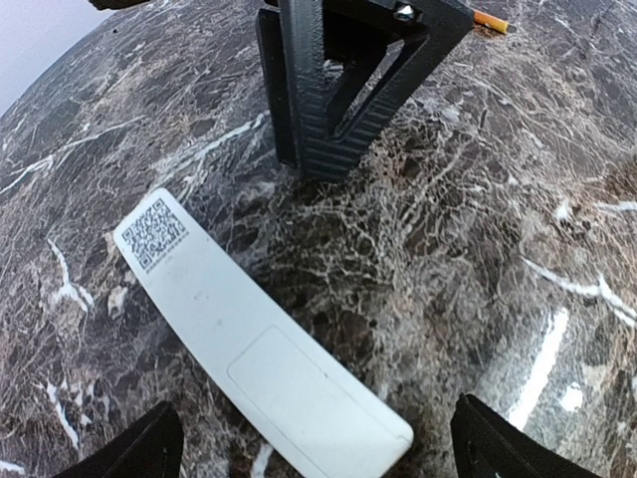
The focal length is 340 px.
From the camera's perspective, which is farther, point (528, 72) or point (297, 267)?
point (528, 72)

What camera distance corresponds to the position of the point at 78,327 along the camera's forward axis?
0.146 metres

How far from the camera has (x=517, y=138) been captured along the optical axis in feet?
0.518

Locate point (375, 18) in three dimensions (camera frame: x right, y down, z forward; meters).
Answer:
(0.021, -0.072, 0.093)

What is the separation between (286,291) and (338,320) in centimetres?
2.5

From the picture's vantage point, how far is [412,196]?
151 mm

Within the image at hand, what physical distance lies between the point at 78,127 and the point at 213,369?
0.236 metres

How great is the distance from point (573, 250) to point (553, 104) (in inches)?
4.08

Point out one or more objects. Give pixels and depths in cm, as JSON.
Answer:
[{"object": "QR label", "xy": [154, 231], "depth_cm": 13.8}, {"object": "white remote control", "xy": [249, 339], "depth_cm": 11.2}]

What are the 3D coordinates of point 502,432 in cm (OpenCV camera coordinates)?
(4.7, 4.7, 6.6)

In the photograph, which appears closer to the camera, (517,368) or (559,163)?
(517,368)

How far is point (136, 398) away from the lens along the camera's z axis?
0.417 ft

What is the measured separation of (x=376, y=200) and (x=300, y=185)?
0.037 meters

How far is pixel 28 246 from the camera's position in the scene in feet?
0.581

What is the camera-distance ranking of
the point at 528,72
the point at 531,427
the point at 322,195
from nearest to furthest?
the point at 531,427 < the point at 322,195 < the point at 528,72

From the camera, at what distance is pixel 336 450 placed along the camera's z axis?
9.1cm

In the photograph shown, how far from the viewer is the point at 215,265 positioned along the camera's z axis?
0.126 m

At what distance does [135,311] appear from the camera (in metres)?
0.146
